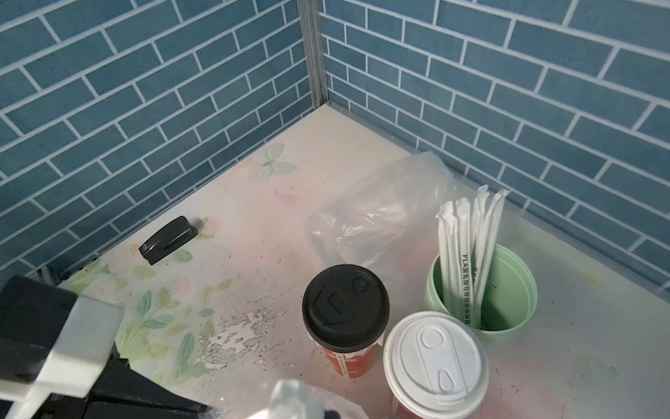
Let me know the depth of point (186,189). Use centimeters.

73.6 centimeters

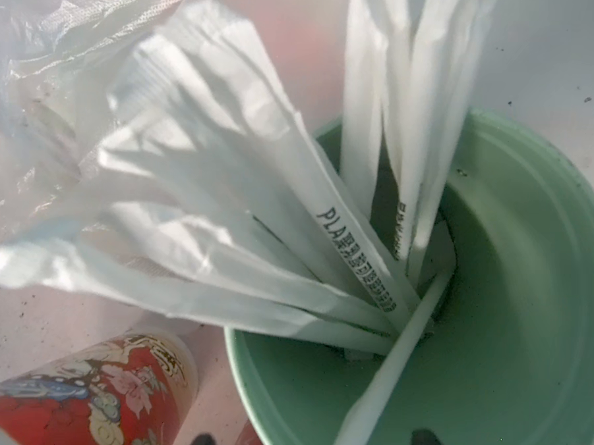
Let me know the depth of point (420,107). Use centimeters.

9.0 centimeters

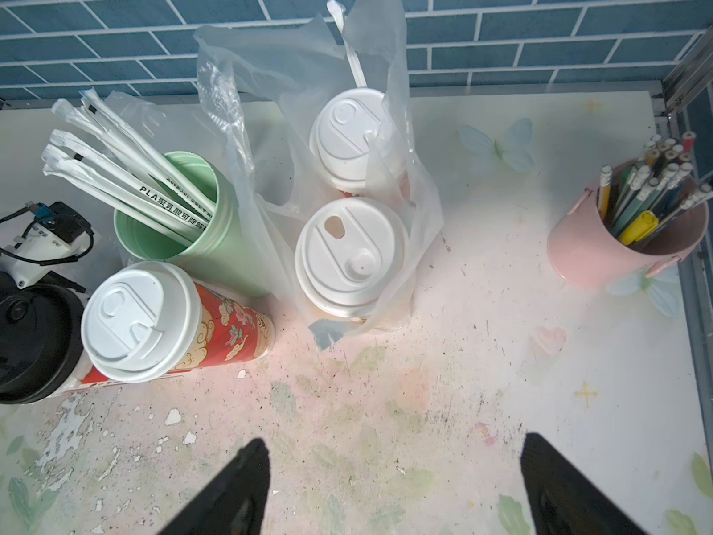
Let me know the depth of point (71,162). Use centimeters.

28.4 centimeters

